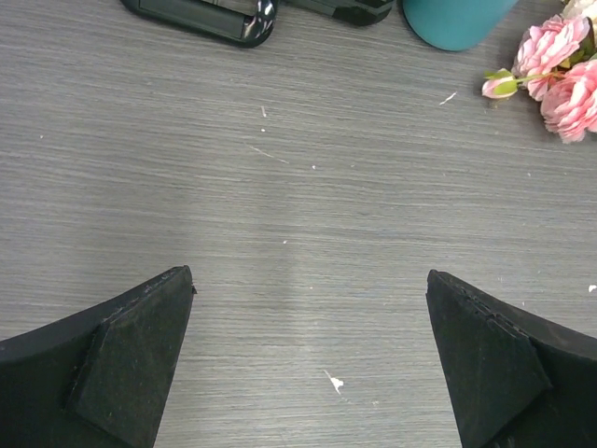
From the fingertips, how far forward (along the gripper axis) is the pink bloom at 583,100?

Around 0.244 m forward.

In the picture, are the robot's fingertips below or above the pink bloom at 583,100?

The robot's fingertips appear below the pink bloom at 583,100 in the picture.

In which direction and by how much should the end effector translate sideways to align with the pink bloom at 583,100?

Just about 0.253 m right.

